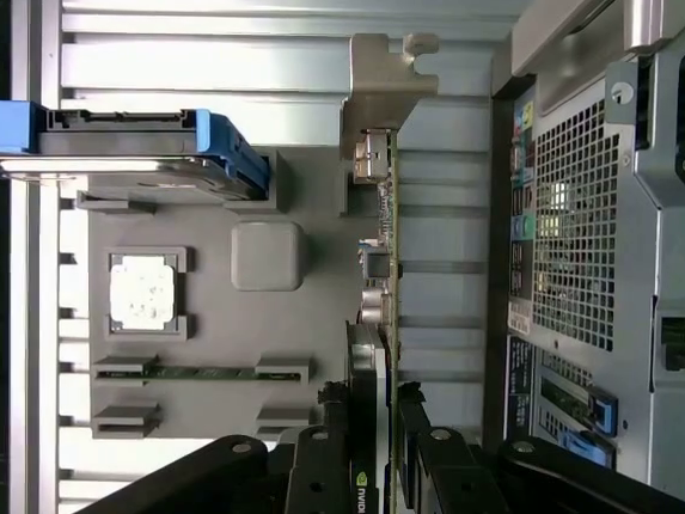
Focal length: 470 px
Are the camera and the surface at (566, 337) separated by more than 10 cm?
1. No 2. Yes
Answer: 2
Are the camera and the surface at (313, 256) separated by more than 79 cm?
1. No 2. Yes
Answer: 1
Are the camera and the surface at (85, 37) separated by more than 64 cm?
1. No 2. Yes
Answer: 1
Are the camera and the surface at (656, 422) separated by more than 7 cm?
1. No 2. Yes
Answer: 2
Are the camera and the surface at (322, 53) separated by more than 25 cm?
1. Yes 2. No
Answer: 1
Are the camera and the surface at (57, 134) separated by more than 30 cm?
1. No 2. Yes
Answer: 1
